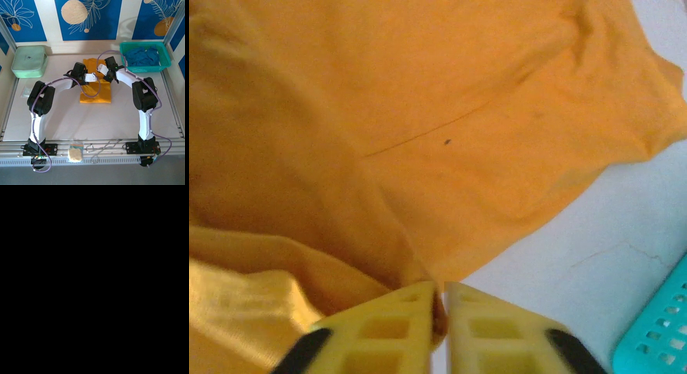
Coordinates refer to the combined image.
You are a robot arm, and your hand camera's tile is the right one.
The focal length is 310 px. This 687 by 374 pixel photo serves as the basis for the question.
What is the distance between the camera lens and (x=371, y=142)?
0.118 m

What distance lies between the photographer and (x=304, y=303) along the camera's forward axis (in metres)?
0.101

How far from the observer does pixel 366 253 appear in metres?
0.110

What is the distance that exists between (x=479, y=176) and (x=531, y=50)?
0.068 meters

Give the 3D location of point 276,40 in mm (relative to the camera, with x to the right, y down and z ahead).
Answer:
(-56, -51, 106)

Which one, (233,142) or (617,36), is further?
(617,36)

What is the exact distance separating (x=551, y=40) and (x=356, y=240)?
13.5cm

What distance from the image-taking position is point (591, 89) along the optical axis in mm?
162

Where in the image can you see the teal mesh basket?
(656, 336)

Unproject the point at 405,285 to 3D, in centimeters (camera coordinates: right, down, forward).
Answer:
(-1.1, 3.6, 11.1)

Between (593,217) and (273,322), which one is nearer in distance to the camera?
(273,322)

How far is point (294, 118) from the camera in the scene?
103 mm

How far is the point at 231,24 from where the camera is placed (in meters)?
0.098

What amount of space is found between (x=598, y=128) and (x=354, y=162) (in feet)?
0.418

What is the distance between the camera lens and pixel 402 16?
0.131 meters

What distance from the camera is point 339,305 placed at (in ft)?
0.350

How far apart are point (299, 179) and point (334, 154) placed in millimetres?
14
